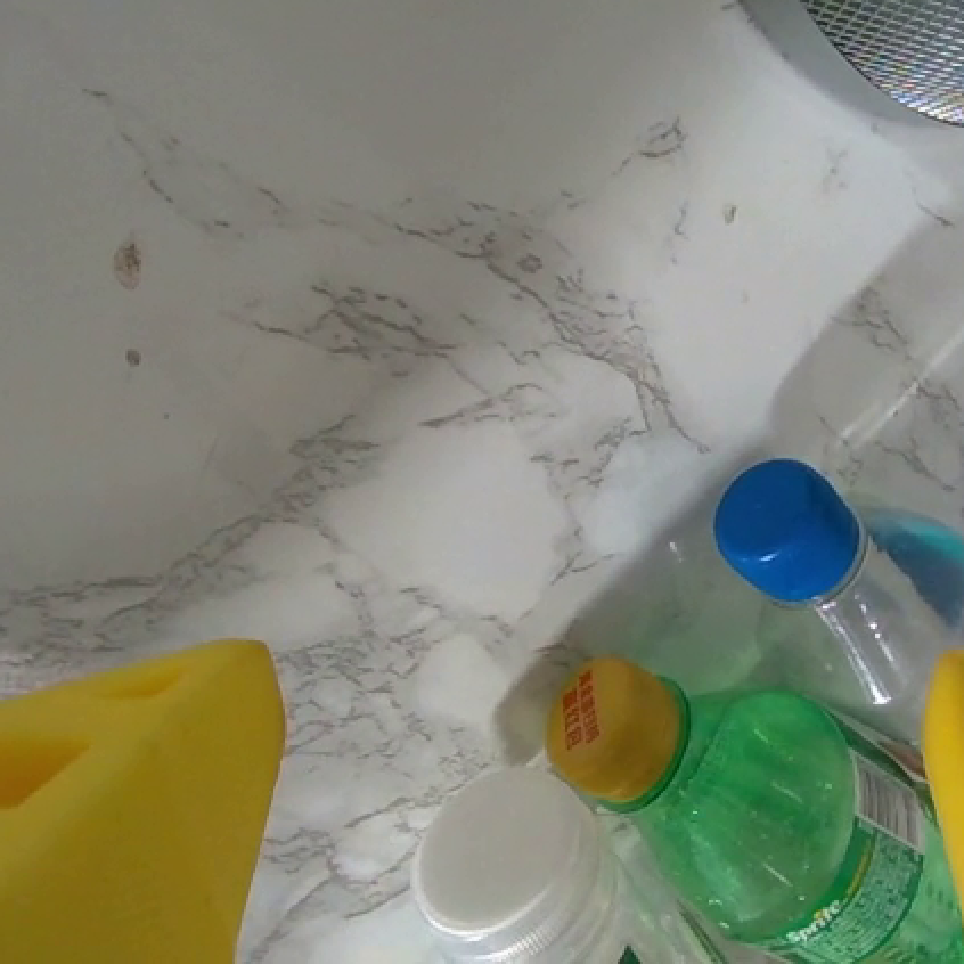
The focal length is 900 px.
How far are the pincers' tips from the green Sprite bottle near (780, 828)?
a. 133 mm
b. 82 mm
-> a
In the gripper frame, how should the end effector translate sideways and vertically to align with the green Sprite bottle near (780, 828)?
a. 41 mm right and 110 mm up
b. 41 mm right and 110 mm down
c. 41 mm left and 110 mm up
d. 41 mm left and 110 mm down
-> b
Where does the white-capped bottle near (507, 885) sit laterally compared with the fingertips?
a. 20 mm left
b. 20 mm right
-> a
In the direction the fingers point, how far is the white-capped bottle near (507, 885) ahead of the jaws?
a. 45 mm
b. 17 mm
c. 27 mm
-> a
